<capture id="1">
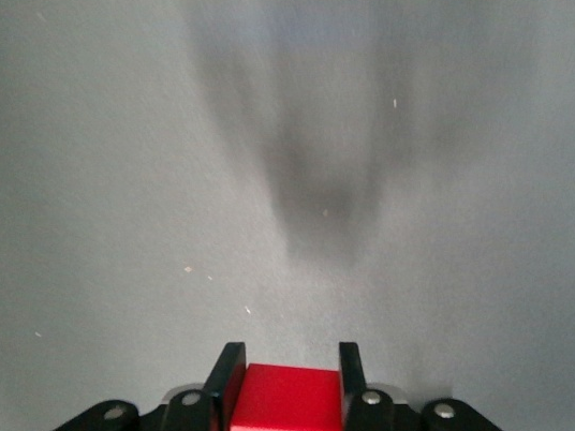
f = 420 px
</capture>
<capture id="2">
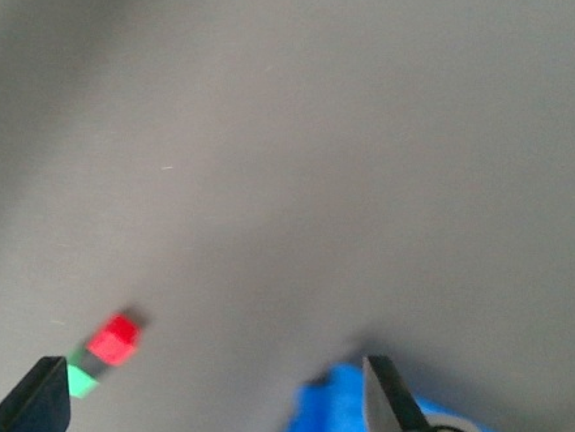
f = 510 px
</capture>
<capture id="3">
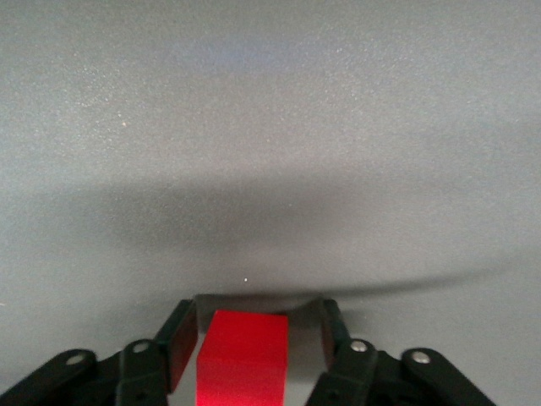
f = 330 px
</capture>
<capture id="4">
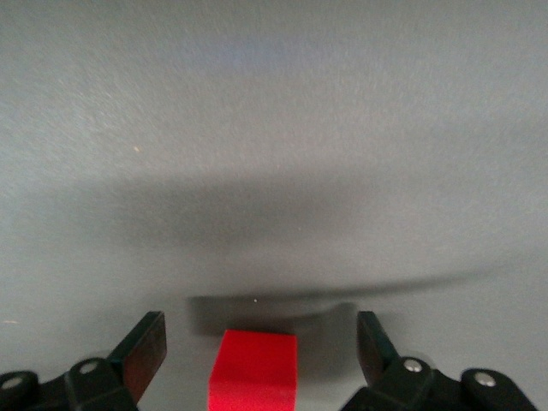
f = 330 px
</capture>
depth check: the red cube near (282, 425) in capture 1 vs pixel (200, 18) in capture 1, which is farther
pixel (200, 18) in capture 1
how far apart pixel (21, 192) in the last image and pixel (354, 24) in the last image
6.4 inches
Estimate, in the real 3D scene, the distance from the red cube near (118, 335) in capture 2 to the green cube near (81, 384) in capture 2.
3.8 inches
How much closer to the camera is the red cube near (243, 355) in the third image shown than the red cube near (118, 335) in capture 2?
16.7 inches
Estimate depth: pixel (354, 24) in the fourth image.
5.1 inches
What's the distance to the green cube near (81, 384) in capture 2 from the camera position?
22.9 inches
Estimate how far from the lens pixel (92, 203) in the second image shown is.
19.9 inches
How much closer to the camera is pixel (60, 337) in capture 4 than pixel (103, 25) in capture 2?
10.7 inches
